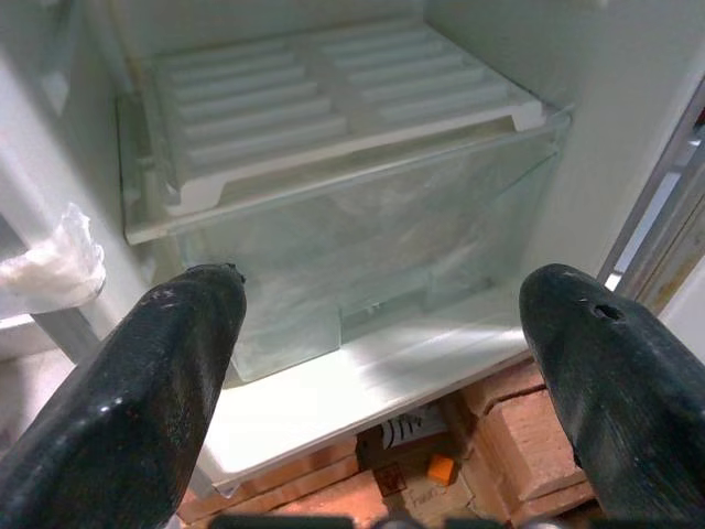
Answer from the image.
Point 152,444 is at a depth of six centimetres.
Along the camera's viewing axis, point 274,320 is forty-two centimetres out.
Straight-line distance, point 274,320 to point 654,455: thirty-eight centimetres.
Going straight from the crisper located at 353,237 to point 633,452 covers thirty-four centimetres.
